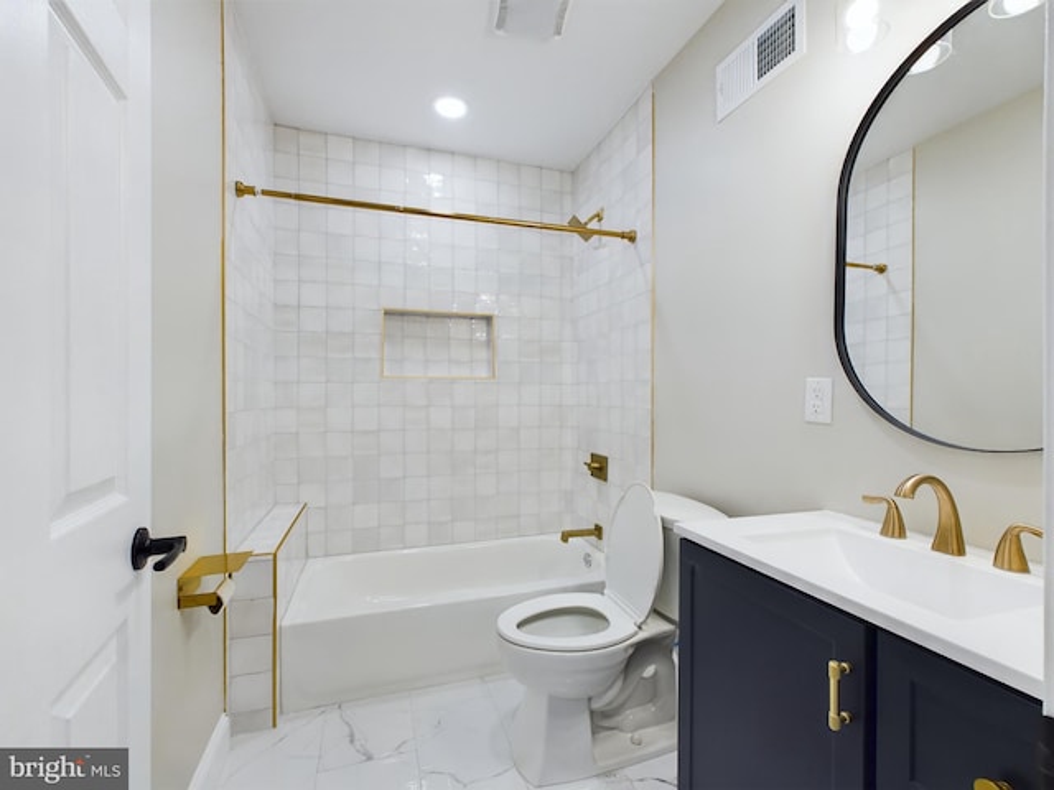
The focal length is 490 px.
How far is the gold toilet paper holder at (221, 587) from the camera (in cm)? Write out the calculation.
Edges: (177, 609), (251, 552)
Physical size: about 24.8 cm
Apparent size = sqrt((251 - 177)^2 + (609 - 552)^2) = 93 px
Distance = focal length * physical size / apparent size = 490 * 24.8 / 93 = 130.7 cm
